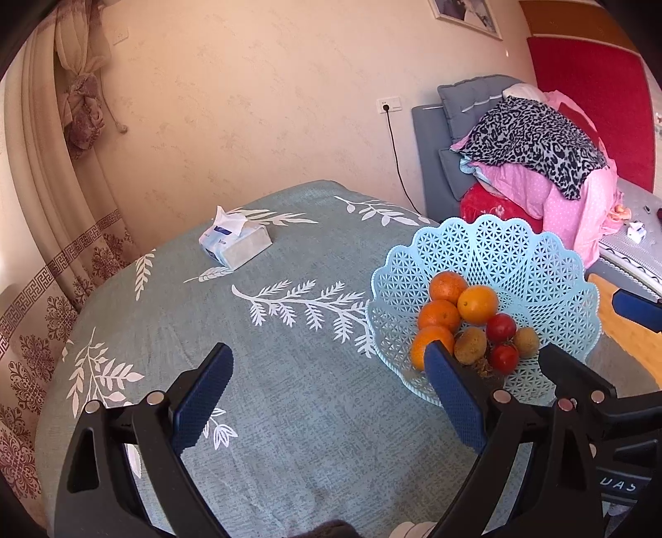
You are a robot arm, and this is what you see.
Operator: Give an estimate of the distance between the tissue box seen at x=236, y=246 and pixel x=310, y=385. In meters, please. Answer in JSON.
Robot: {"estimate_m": 0.270}
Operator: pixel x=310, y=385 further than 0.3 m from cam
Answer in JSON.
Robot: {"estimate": false}
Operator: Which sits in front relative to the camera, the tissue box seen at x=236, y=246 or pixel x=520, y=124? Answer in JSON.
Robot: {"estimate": "tissue box seen at x=236, y=246"}
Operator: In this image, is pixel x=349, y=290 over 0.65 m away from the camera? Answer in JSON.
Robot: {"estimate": false}
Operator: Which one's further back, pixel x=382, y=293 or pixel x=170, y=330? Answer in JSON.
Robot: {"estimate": "pixel x=170, y=330"}
